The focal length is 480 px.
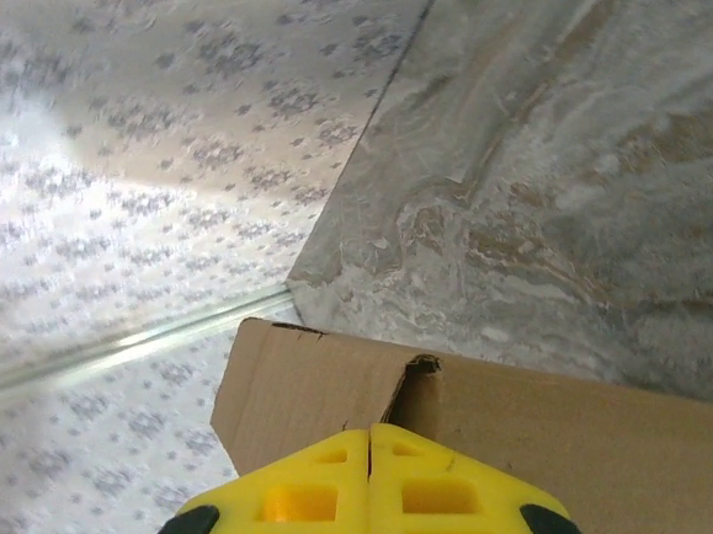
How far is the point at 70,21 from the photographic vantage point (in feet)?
0.899

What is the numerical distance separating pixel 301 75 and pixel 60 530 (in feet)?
2.183

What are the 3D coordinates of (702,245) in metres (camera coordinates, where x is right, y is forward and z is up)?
(0.196, 0.266, 0.012)

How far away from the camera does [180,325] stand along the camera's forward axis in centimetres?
79.0

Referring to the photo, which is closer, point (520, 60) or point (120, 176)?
point (520, 60)

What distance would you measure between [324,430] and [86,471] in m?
0.723

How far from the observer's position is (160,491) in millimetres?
698

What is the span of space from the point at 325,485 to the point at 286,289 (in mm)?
812

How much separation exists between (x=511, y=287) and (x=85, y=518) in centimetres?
65.0

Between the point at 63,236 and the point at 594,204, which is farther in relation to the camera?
the point at 63,236

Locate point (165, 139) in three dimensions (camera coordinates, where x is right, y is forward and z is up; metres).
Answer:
(-0.157, 0.398, 0.105)

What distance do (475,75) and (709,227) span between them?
0.645 feet

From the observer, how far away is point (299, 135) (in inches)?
18.86

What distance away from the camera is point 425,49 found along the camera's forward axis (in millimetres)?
408

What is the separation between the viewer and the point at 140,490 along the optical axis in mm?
690

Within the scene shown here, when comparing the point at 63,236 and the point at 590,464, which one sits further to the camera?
the point at 63,236

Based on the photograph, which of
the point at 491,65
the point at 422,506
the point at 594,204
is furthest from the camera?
the point at 491,65

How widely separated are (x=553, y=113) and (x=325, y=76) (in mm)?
196

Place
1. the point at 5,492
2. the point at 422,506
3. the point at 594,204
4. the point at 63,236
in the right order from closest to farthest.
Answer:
the point at 422,506, the point at 594,204, the point at 63,236, the point at 5,492

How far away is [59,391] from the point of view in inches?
27.91

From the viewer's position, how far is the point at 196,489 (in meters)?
0.714

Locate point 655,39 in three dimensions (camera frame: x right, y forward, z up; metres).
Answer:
(0.163, 0.258, 0.124)

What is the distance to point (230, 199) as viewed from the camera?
1.735 feet
